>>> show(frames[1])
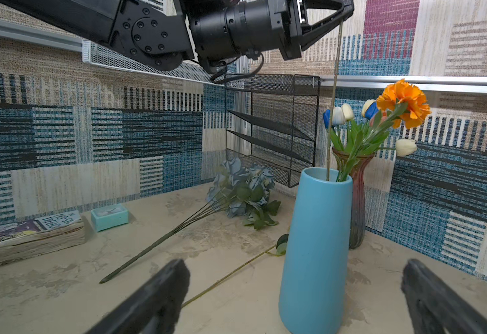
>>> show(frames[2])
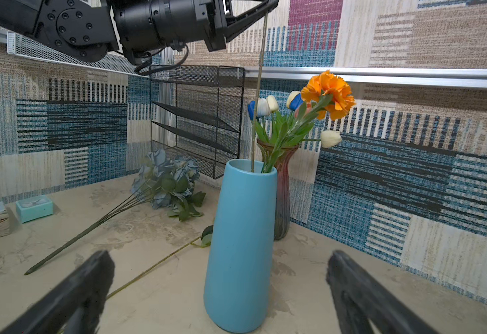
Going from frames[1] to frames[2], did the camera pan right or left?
right
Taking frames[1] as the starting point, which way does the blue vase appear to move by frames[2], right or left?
left
